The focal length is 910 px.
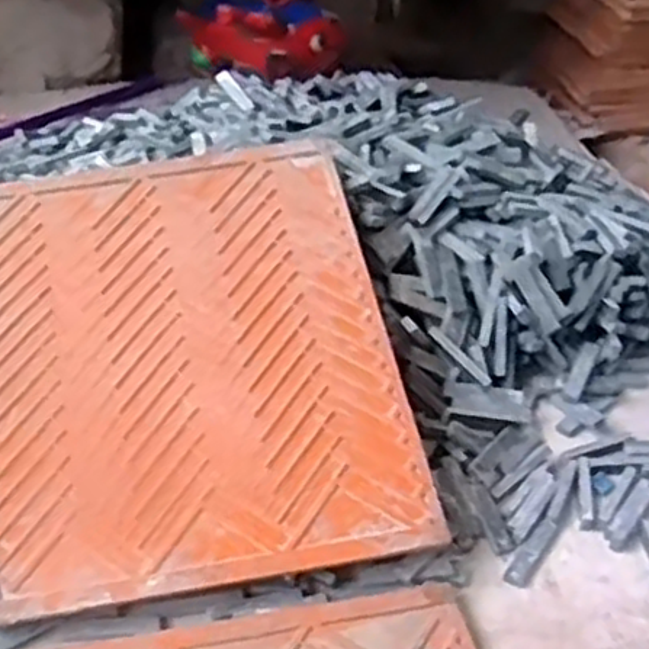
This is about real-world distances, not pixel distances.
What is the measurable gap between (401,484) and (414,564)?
0.05 m

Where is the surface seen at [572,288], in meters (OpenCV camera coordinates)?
(0.192, -0.024, 0.748)

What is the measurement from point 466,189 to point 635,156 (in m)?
0.47

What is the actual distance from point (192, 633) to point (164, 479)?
0.333 ft

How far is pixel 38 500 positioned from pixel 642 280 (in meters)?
0.50

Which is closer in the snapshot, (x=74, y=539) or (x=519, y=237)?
(x=74, y=539)

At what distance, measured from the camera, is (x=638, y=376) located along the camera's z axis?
2.494 feet

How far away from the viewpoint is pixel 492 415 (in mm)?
696

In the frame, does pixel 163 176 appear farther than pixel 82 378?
Yes

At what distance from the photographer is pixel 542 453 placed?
0.68 meters

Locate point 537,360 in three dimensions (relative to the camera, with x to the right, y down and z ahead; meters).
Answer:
(0.169, 0.033, 0.751)

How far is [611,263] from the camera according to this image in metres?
0.76

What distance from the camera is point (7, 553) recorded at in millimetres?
548

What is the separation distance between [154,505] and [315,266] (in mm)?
219

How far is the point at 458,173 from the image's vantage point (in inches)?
31.01

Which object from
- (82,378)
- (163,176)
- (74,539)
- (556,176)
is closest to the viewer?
(74,539)

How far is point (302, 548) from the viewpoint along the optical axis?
1.843 ft

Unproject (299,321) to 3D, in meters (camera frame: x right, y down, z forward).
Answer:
(-0.019, 0.000, 0.658)

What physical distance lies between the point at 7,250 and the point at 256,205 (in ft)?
0.62

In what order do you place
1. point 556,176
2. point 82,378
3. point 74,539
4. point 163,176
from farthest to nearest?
point 556,176
point 163,176
point 82,378
point 74,539

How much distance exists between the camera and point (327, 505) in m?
0.58

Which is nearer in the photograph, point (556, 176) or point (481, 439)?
point (481, 439)

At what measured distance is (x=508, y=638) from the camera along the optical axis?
564 mm
